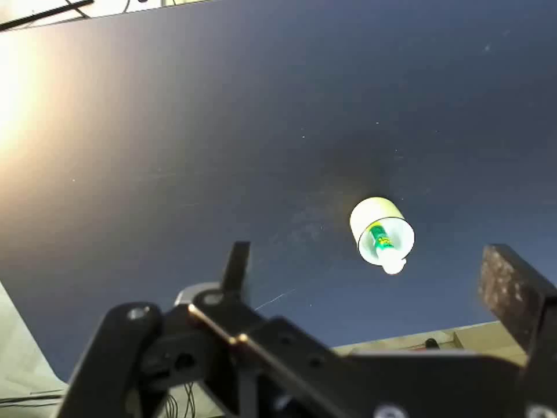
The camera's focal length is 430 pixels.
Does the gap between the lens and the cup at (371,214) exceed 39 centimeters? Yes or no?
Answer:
Yes.
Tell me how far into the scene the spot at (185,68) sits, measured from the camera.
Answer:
62.6 centimeters.
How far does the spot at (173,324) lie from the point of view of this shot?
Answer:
11.3 centimeters.
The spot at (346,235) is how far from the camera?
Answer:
78.0 centimeters.
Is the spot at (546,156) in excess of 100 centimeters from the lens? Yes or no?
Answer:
No.
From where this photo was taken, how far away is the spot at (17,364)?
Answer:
206.0 centimeters.
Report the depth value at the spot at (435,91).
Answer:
66.3 centimeters.
